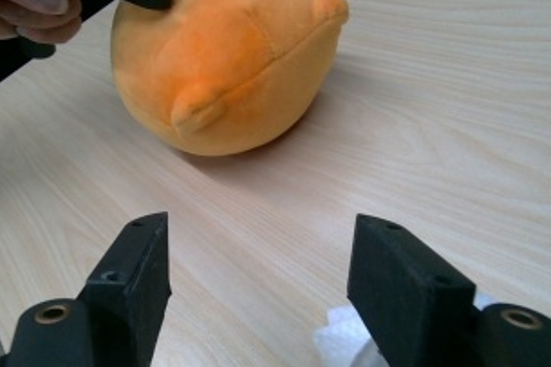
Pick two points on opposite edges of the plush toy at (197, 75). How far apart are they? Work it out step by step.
Physical span ≈ 11.8 cm
Edge pixels: (114, 75), (324, 75)
Span in the image = 324 − 114 = 210 px
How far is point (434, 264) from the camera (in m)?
0.075
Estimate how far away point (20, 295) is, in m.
0.249
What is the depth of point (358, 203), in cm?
20.2
